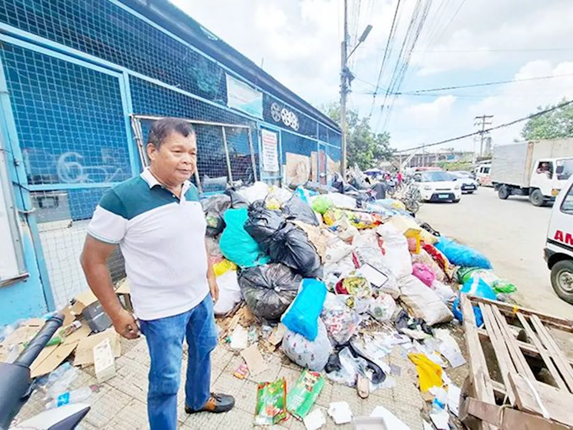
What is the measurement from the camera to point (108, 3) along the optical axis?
2688 millimetres

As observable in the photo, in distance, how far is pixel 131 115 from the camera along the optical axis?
2789mm

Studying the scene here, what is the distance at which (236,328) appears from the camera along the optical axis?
87.2 inches

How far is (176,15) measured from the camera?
3279 mm

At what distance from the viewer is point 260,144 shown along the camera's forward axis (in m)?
5.40

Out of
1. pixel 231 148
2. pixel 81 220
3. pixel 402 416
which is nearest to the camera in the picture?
pixel 402 416

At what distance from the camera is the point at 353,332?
6.96 feet

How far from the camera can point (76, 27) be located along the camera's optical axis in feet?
8.00

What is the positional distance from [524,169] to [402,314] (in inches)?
520

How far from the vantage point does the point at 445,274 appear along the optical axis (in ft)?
11.6

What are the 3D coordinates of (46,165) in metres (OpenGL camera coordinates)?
(-2.04, 0.42, -2.20)

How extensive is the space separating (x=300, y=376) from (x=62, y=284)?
2211 millimetres

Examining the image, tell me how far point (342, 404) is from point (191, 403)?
3.02 feet

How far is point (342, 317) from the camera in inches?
82.4

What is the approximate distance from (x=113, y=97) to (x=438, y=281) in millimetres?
4332

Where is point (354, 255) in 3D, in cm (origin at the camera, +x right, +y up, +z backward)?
(82, -48, -311)

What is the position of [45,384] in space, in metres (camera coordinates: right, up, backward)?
(-1.60, -1.13, -1.72)

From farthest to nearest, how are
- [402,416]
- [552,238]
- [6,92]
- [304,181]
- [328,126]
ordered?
[328,126]
[304,181]
[552,238]
[6,92]
[402,416]

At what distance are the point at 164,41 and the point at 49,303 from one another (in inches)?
130

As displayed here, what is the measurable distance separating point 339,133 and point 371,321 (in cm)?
1277

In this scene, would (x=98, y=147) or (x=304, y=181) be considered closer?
(x=98, y=147)

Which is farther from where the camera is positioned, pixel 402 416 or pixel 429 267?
pixel 429 267

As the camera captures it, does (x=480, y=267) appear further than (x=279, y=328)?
Yes
